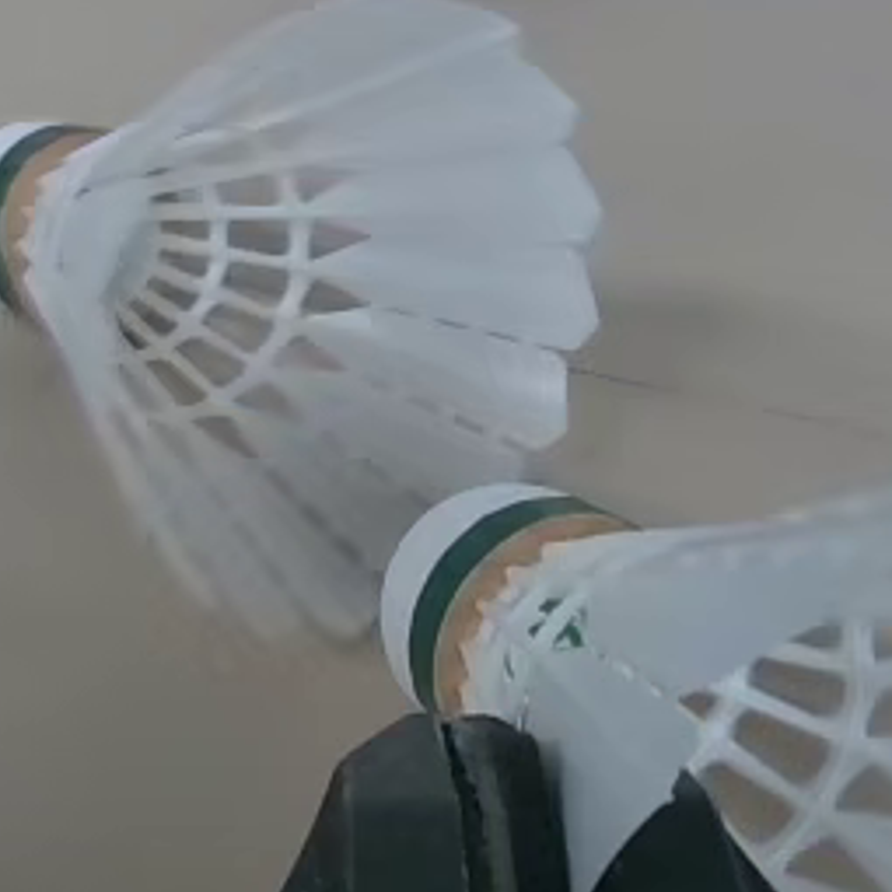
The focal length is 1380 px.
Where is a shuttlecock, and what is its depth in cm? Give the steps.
Pixel: (306, 285)
Edges: (98, 437), (572, 108)
Apparent size = sqrt((572 - 98)^2 + (437 - 108)^2) = 577 px
Physical size ≈ 7.7 cm
Depth = focal length * physical size / apparent size = 1380 * 7.7 / 577 = 18.4 cm
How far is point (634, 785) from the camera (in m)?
0.074
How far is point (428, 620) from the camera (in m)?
0.122
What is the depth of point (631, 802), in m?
0.074
